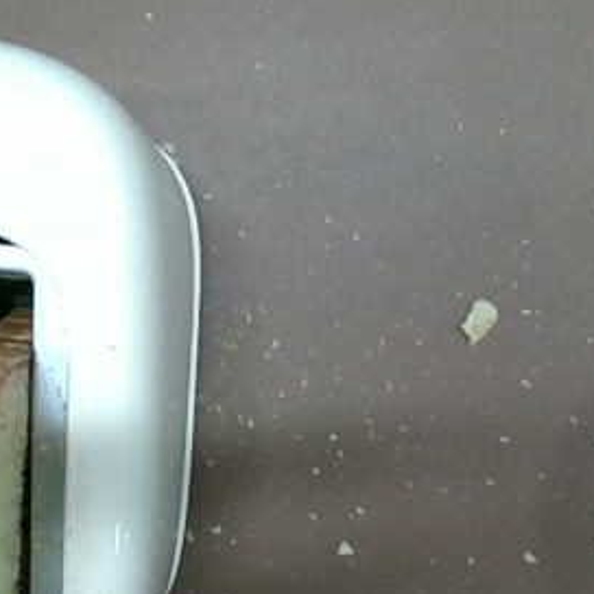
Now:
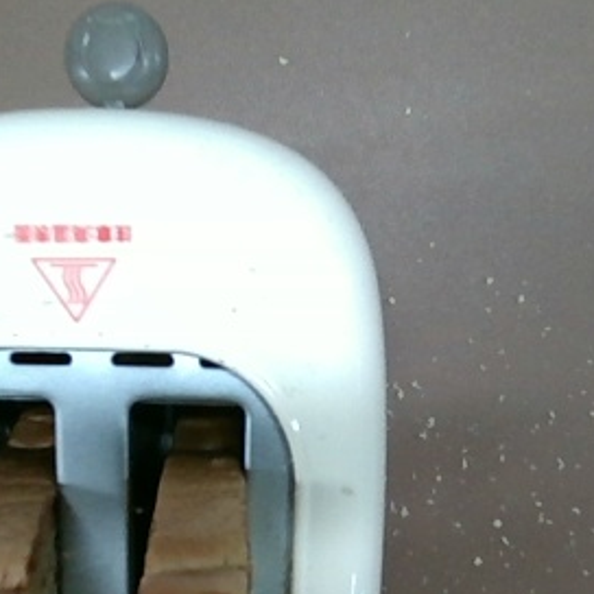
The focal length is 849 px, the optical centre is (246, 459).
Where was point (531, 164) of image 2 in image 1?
[366, 118]
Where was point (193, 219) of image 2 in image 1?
out of view
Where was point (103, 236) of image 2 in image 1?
out of view
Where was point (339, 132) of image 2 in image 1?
[198, 81]
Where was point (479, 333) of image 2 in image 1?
[318, 266]
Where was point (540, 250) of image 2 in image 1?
[373, 194]
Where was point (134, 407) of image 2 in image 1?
out of view
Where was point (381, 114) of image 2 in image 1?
[235, 67]
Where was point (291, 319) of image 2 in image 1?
[66, 206]
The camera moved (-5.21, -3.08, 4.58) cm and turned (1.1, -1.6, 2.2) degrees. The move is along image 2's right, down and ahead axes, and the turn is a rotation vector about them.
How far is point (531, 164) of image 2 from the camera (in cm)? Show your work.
In image 1: (366, 118)
Lens distortion: small
Corrected for the turn = (366, 118) rotated by (-1.1, 1.6, -2.2) degrees = (376, 131)
Disparity in x = 376 - 531 = -155 px
Pixels from centre = 376 - 246 = 130 px
Depth = (focal length * move right - pixels from centre * move ahead) / disparity = (849 * (-5.21) - 130 * 4.58) / (-155) = (-4423.29 - 595.4) / (-155) = -5018.69 / (-155) = 32.4 cm
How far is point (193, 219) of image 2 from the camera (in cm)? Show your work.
In image 1: out of view, so can't triangulate
Estimated depth ~ 17.1 cm
